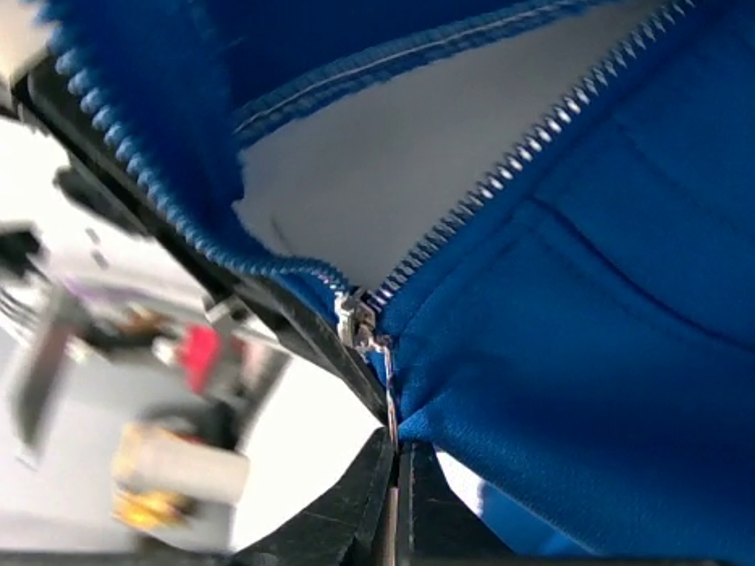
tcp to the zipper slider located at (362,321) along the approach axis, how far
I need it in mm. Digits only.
18
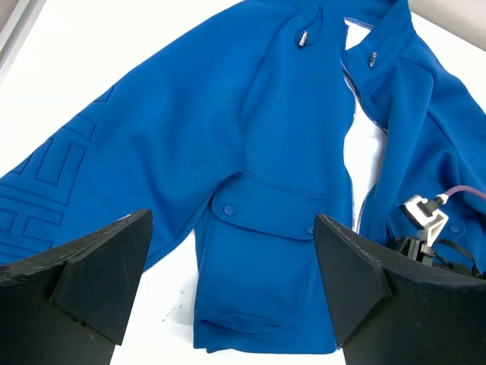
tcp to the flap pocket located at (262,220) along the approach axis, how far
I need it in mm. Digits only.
126
